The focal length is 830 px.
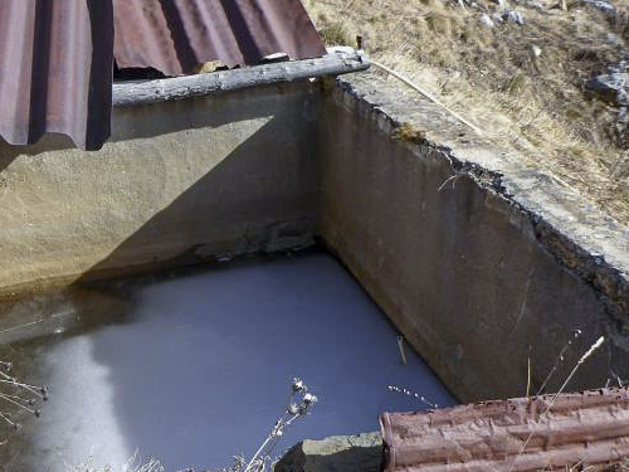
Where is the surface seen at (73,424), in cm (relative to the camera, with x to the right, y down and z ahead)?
(-135, 105, 445)

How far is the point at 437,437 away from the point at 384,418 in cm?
18

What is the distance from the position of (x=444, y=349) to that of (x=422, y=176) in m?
1.02

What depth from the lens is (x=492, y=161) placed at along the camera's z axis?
14.9 feet

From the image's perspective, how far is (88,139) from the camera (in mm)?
4971

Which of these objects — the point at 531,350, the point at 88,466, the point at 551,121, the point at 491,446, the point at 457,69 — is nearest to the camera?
the point at 491,446

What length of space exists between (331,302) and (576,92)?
5903mm

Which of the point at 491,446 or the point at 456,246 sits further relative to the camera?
the point at 456,246

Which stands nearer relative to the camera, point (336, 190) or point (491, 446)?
point (491, 446)

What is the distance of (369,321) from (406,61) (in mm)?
2685

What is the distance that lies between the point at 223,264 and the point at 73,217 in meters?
1.15

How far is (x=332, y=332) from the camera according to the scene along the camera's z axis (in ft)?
17.6

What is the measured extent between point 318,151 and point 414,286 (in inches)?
55.4

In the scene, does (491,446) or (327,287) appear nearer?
(491,446)

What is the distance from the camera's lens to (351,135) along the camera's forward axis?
18.7 ft

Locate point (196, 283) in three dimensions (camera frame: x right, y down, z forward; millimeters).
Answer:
(-844, 343, 5861)

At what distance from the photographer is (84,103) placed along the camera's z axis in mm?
5139

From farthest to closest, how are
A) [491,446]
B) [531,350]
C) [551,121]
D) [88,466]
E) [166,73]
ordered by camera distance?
[551,121], [166,73], [531,350], [88,466], [491,446]

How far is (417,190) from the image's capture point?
502 cm

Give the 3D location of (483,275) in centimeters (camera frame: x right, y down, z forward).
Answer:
(88, 22, 451)

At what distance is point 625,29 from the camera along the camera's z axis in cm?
1188

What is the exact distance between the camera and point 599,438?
104 inches

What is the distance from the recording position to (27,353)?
507cm
